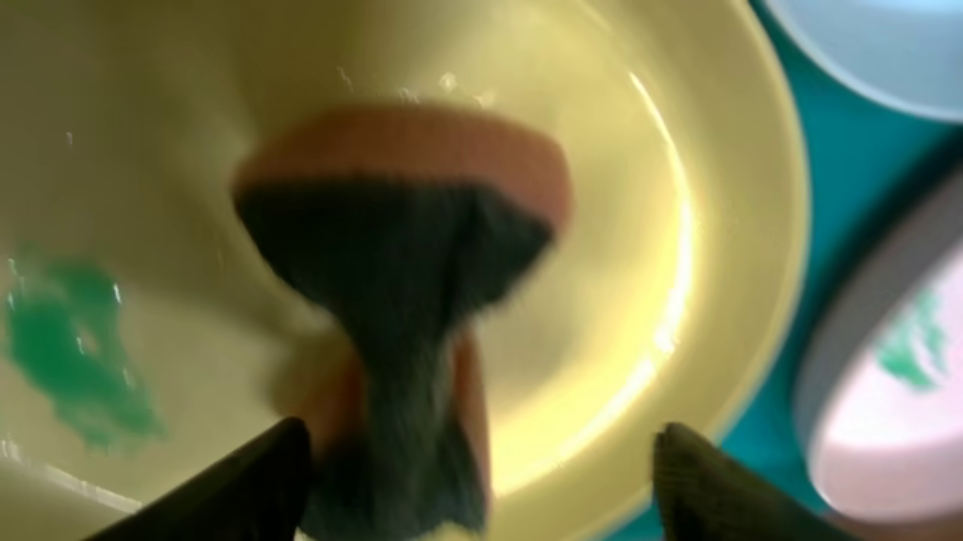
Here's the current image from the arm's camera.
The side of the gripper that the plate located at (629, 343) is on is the right.
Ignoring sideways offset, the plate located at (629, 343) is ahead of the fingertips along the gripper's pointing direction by 4cm.
